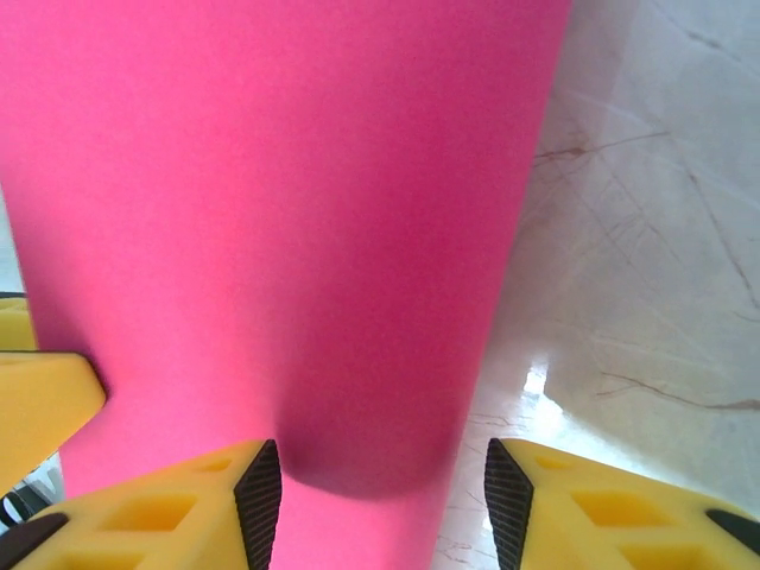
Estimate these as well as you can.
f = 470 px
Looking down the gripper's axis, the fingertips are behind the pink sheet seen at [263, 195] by 3cm.
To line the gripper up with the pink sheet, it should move 2cm left and 5cm up.
